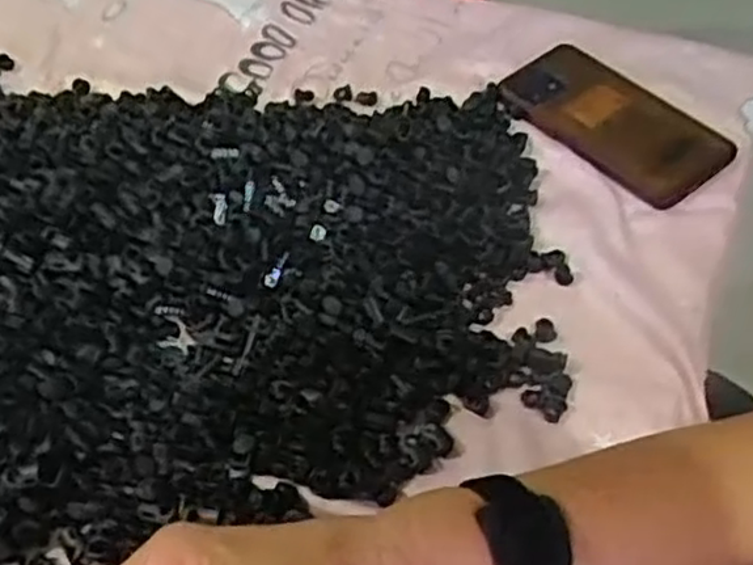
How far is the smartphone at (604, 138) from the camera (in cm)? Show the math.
Opposite edges: (519, 68), (708, 182)
Physical size across the line of sight ≈ 15.4 cm
Size in pixels = √((708 − 519)² + (182 − 68)²) = 221 px
Focal length ≈ 860 px
Depth = focal length × physical size ÷ size in pixels = 860 × 15.4 ÷ 221 = 59.9 cm
